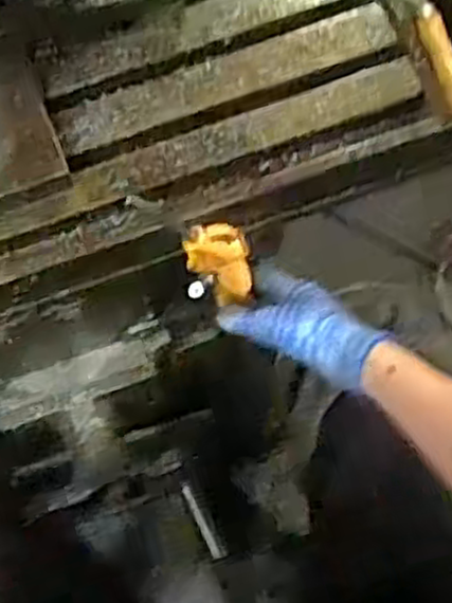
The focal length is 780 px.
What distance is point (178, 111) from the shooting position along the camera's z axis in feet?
1.90

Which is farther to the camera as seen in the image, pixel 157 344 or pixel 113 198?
pixel 157 344

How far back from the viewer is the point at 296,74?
0.58 meters

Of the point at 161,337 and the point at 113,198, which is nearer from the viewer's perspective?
the point at 113,198

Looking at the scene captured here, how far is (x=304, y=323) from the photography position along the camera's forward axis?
576 mm

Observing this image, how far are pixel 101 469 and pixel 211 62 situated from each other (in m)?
0.35

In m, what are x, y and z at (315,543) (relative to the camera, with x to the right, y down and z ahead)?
(0.076, 0.203, 0.634)

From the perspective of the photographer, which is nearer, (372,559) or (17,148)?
(17,148)

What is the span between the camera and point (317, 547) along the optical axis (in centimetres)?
63.1

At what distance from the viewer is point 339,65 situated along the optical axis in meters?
0.59

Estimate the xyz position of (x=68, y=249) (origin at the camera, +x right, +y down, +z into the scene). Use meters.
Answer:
(-0.107, -0.034, 0.535)

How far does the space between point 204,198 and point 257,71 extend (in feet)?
0.33

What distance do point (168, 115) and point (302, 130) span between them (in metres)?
0.10

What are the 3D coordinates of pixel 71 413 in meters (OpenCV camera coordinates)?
(-0.136, 0.099, 0.676)

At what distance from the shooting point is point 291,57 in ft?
1.94

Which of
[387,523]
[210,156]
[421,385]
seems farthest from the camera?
[387,523]

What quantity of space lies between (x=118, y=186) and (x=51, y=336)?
176mm

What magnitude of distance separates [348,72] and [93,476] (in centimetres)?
38.7

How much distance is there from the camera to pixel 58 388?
0.67m

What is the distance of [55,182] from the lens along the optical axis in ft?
1.78

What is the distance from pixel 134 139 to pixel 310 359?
20.1 cm

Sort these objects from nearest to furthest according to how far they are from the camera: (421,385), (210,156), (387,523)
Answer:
(421,385), (210,156), (387,523)

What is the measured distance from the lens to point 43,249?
1.756ft
